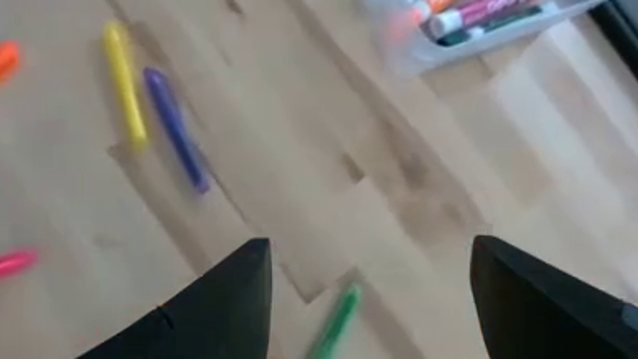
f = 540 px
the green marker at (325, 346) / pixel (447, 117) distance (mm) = 192
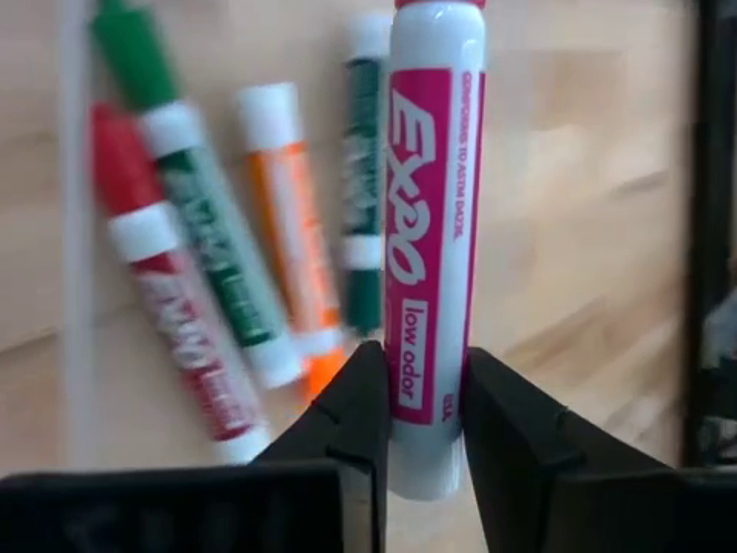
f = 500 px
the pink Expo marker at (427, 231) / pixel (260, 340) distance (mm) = 103
